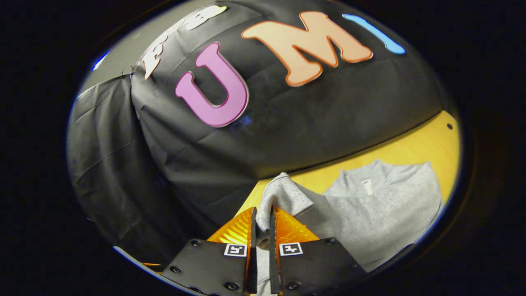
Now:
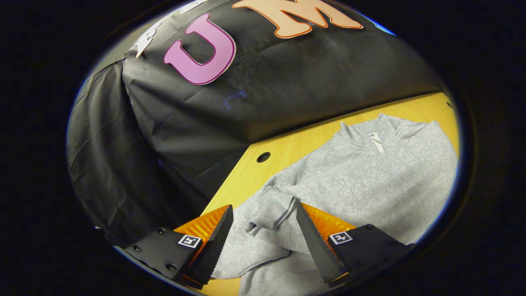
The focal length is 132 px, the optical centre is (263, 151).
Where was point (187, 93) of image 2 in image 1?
[200, 133]
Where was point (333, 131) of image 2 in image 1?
[333, 178]
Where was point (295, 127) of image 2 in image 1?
[300, 169]
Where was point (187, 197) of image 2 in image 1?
[198, 223]
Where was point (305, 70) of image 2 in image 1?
[312, 118]
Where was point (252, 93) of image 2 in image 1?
[263, 139]
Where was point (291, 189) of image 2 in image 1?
hidden
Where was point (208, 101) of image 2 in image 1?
[221, 143]
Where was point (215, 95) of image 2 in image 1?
[228, 138]
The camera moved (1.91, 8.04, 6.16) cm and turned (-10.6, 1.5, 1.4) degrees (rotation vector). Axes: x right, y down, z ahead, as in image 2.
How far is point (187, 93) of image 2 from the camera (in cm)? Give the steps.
Match in image 1: (200, 133)
Lens distortion: too large to triangulate
Estimated depth: about 36.5 cm
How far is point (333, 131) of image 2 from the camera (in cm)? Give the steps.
Match in image 1: (333, 178)
Lens distortion: too large to triangulate
Estimated depth: about 34.4 cm
